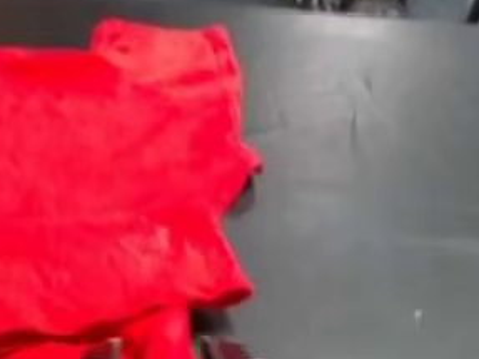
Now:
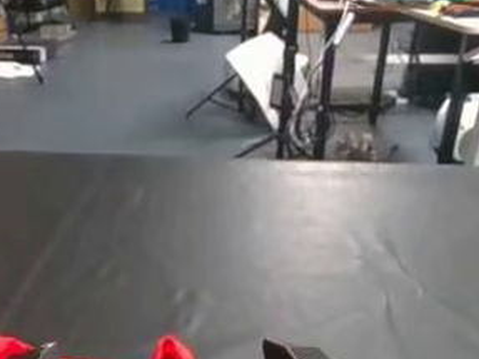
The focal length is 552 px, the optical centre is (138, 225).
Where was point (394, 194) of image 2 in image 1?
[387, 44]
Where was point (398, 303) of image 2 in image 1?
[361, 120]
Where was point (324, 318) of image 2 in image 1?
[301, 127]
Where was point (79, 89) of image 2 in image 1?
out of view
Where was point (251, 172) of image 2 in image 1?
[261, 19]
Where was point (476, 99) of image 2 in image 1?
out of view
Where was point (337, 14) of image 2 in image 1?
out of view
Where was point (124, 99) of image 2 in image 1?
out of view
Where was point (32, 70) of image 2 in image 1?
out of view
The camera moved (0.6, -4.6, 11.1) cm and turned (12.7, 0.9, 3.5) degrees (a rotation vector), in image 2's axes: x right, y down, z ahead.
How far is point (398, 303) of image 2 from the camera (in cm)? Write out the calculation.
Match in image 1: (361, 120)
Lens distortion: small
With the camera's turn undone = (361, 120) rotated by (-12.7, -0.9, -3.5) degrees = (344, 231)
Disparity in y = 231 - 303 = -72 px
Pixels from centre = 231 - 225 = 6 px
Depth = (focal length * move down - pixels from centre * move ahead) / disparity = (552 * (-4.6) - 6 * 11.1) / (-72) = (-2539.2 - 66.6) / (-72) = -2605.8 / (-72) = 36.2 cm
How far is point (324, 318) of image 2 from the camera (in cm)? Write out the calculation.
Match in image 1: (301, 127)
Lens distortion: small
With the camera's turn undone = (301, 127) rotated by (-12.7, -0.9, -3.5) degrees = (287, 241)
Disparity in y = 241 - 318 = -77 px
Pixels from centre = 241 - 225 = 16 px
Depth = (focal length * move down - pixels from centre * move ahead) / disparity = (552 * (-4.6) - 16 * 11.1) / (-77) = (-2539.2 - 177.6) / (-77) = -2716.8 / (-77) = 35.3 cm
